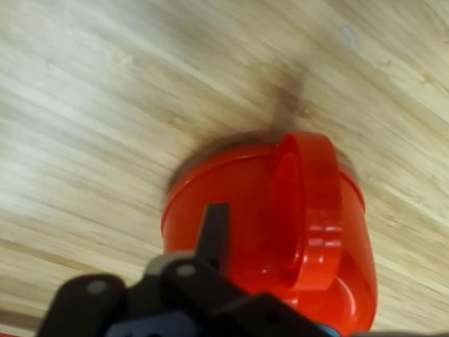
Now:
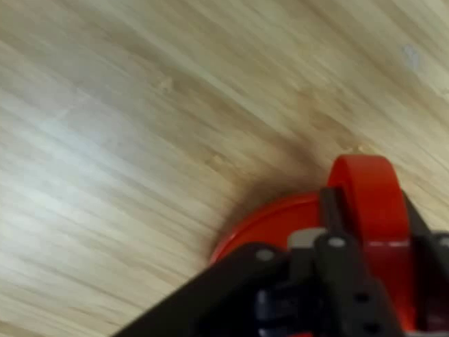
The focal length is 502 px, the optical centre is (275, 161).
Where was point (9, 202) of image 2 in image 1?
[3, 153]
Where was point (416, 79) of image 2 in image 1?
[355, 54]
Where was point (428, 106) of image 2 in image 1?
[367, 76]
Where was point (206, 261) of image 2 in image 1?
[177, 198]
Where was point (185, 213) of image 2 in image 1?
[155, 161]
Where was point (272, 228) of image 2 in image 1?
[225, 181]
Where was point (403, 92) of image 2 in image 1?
[343, 65]
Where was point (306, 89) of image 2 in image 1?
[254, 63]
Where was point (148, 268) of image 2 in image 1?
[127, 203]
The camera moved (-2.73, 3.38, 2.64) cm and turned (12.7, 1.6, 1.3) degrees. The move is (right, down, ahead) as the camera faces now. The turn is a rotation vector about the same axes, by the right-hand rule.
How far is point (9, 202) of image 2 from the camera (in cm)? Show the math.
Same point in image 1: (3, 153)
Lens distortion: small
Without the rotation = (3, 153) rotated by (-12.7, -1.6, -1.3) degrees = (-21, 273)
Disparity in y = 273 - 202 = 71 px
Pixels from centre = 273 - 161 = 112 px
Depth = (focal length × move down - pixels from centre × move ahead) / disparity = (502 × 3.38 - 112 × 2.64) / 71 = (1696.76 - 295.68) / 71 = 1401.08 / 71 = 19.7 cm
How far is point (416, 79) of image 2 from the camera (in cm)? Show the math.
Same point in image 1: (355, 54)
Lens distortion: small
Without the rotation = (355, 54) rotated by (-12.7, -1.6, -1.3) degrees = (338, 165)
Disparity in y = 165 - 79 = 86 px
Pixels from centre = 165 - 161 = 4 px
Depth = (focal length × move down - pixels from centre × move ahead) / disparity = (502 × 3.38 - 4 × 2.64) / 86 = (1696.76 - 10.56) / 86 = 1686.2 / 86 = 19.6 cm
